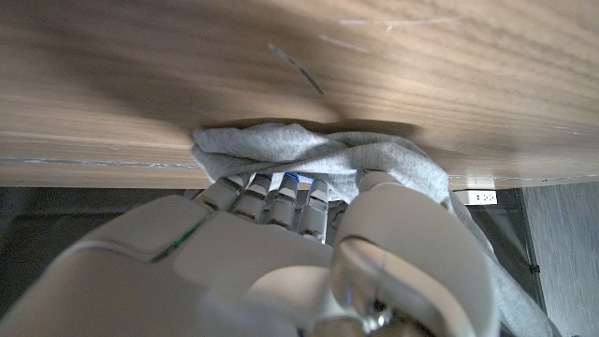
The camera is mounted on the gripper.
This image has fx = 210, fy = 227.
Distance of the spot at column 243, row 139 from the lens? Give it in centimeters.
That's 10.1 cm.

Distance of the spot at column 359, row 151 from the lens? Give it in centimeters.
That's 9.8 cm.

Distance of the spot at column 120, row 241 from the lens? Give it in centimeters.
That's 5.8 cm.

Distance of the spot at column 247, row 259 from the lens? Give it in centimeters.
That's 6.4 cm.

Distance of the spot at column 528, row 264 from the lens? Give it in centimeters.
That's 79.4 cm.

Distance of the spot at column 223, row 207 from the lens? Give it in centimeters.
That's 9.8 cm.

